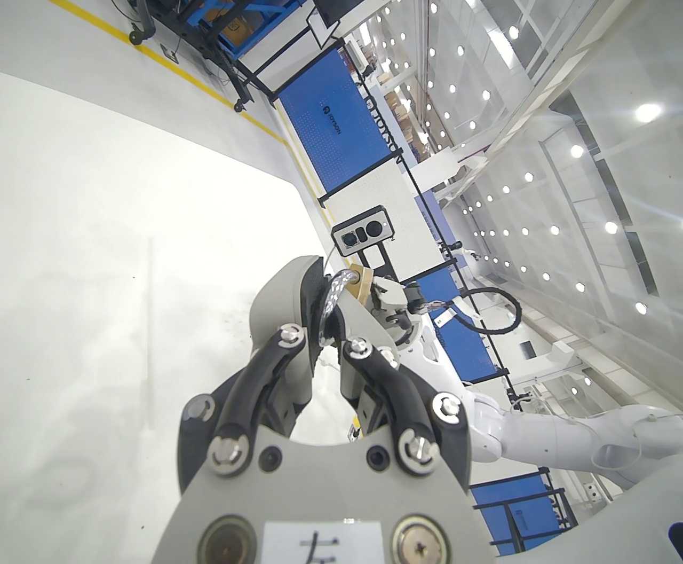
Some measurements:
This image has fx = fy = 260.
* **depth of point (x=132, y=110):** 118.0 cm
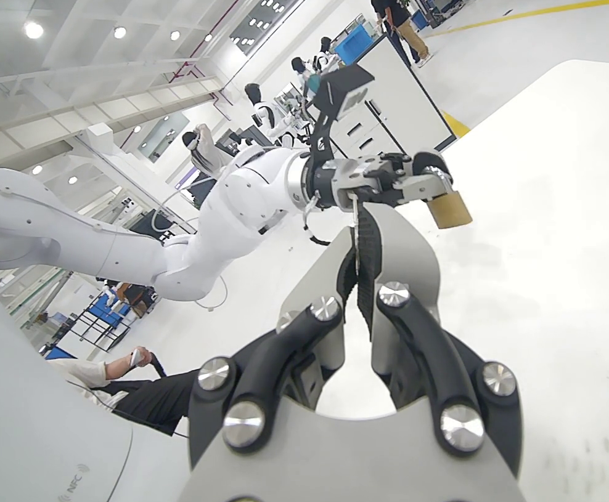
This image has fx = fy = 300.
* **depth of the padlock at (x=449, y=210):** 27.0 cm
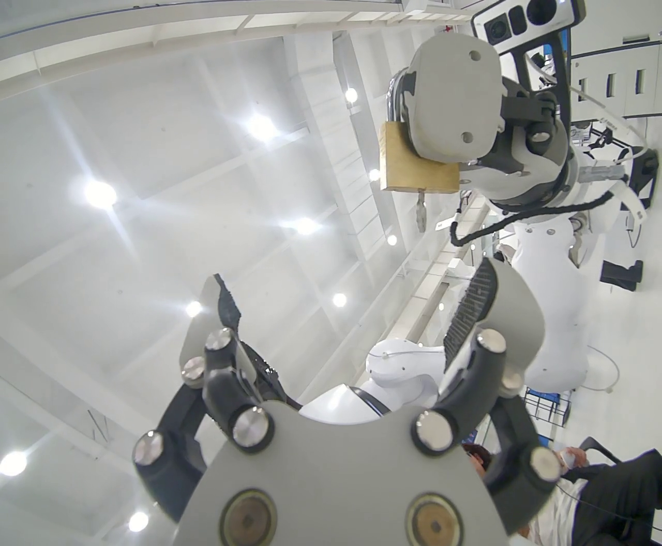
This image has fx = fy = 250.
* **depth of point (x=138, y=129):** 327.2 cm
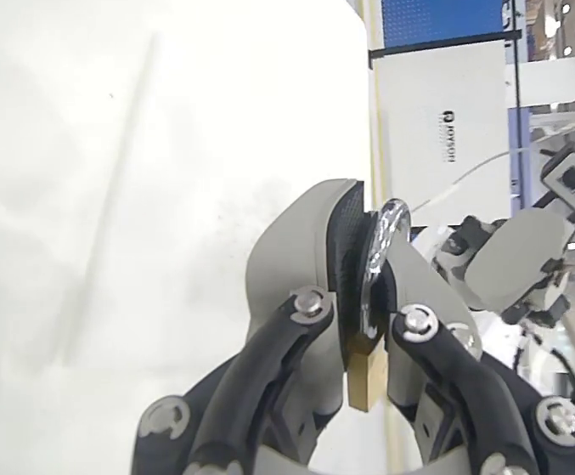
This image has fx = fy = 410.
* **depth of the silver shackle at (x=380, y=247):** 10.8 cm
